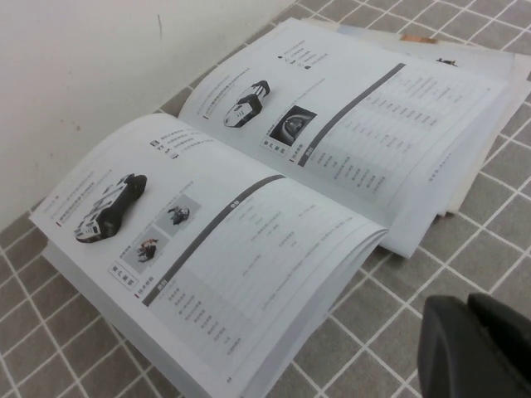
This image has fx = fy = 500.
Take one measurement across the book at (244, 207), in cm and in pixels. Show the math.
Real span ≈ 42.8 cm
Edge pixels: (119, 329), (405, 54)
Apparent span = √((405 - 119)² + (329 - 54)²) = 397 px
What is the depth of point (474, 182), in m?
0.484
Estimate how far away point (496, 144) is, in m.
0.506
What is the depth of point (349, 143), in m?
0.507
